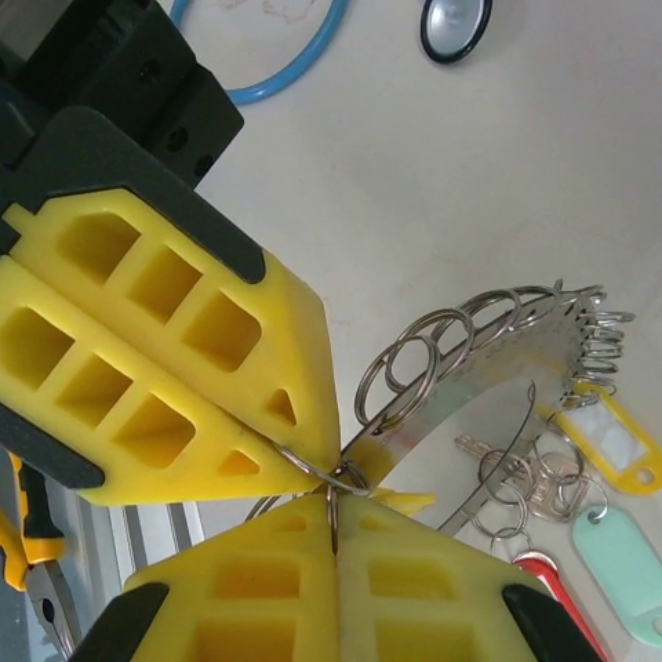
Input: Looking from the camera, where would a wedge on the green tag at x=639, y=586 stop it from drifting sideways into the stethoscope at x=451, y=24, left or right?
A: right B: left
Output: B: left
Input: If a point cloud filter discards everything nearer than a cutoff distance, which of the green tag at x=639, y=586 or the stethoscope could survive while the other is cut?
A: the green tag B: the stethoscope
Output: B: the stethoscope
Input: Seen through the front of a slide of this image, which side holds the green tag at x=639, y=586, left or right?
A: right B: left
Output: A: right
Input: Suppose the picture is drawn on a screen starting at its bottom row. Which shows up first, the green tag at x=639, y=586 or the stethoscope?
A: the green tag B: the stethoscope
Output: A: the green tag
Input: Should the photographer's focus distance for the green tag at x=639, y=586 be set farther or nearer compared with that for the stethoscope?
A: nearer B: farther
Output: A: nearer
